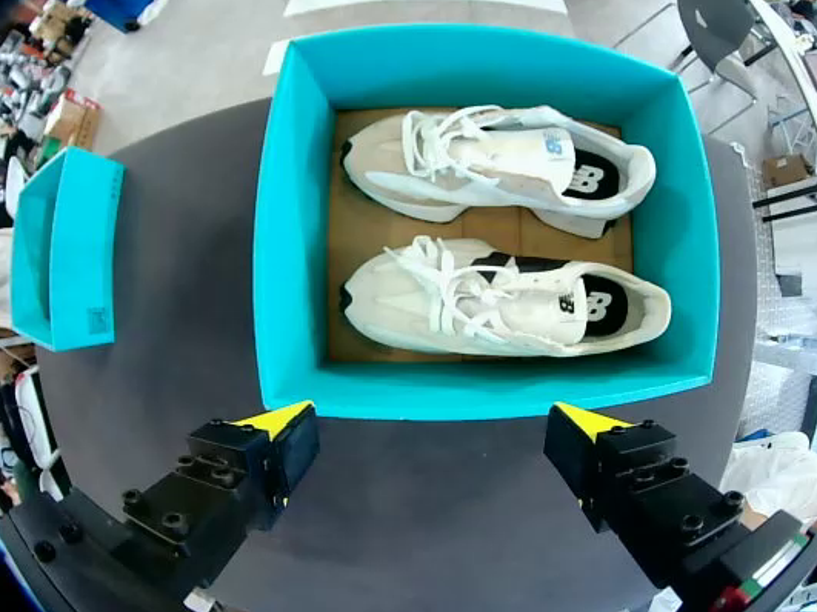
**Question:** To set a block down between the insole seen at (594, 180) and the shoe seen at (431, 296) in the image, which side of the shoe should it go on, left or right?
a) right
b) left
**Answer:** a

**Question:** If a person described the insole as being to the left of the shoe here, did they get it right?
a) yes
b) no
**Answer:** b

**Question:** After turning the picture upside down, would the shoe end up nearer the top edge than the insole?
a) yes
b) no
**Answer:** a

